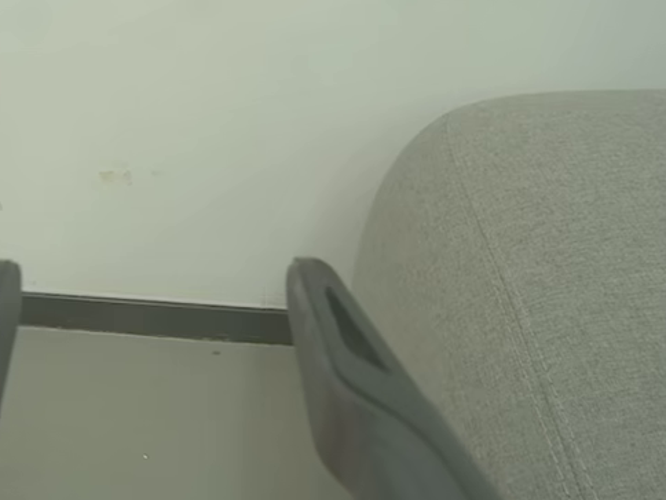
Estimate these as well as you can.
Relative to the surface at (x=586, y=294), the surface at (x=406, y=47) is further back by 235 millimetres.
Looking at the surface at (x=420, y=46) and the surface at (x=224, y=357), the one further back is the surface at (x=224, y=357).
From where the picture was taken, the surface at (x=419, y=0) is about 551 millimetres away.
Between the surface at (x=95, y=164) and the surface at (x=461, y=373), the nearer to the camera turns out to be the surface at (x=461, y=373).
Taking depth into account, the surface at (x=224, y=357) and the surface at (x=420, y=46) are 377 millimetres apart.
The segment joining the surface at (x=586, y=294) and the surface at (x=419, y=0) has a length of 306 millimetres.
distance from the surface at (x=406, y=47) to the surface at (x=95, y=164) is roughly 300 millimetres
